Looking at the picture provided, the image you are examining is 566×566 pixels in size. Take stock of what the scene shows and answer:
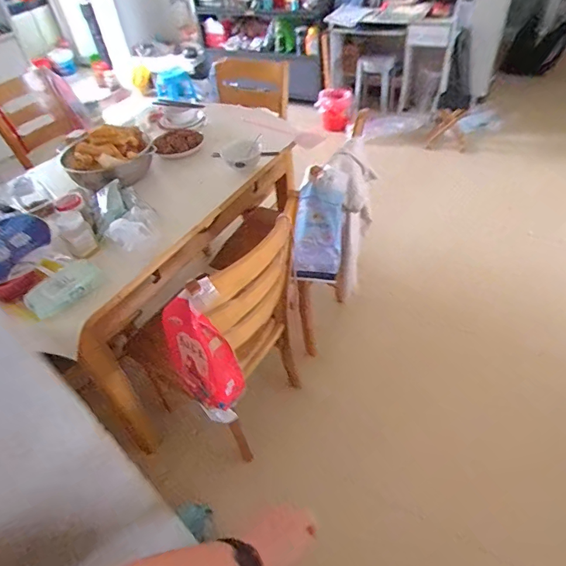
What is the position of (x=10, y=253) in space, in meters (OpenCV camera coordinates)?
(-0.704, -0.076, 1.047)

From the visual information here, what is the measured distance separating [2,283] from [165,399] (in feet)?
2.10

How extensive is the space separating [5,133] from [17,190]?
885mm

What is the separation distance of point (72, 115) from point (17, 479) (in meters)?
2.11

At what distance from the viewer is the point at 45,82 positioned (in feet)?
6.16

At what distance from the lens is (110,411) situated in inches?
53.90

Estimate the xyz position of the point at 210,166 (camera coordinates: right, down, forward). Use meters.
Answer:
(-0.270, -0.433, 1.505)

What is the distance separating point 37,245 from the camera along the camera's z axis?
1076 mm

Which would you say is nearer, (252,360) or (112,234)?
(112,234)

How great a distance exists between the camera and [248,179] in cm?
141.6

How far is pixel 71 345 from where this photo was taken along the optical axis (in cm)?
103.2

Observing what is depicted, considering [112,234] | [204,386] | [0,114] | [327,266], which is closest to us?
[204,386]

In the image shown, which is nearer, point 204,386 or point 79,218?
point 204,386

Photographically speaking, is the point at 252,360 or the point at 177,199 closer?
the point at 252,360

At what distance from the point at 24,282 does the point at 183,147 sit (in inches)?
29.82

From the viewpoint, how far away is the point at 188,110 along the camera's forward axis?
5.401 ft

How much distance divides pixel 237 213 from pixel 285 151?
11.48 inches

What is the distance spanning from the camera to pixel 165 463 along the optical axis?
4.776 ft

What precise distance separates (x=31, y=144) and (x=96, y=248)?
5.488 ft

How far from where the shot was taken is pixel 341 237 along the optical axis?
1229mm

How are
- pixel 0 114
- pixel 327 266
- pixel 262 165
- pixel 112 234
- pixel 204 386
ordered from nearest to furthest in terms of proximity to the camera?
pixel 204 386 < pixel 112 234 < pixel 327 266 < pixel 262 165 < pixel 0 114

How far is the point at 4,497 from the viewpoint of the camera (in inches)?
17.32

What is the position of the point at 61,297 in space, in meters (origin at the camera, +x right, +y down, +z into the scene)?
(-0.535, 0.036, 0.977)
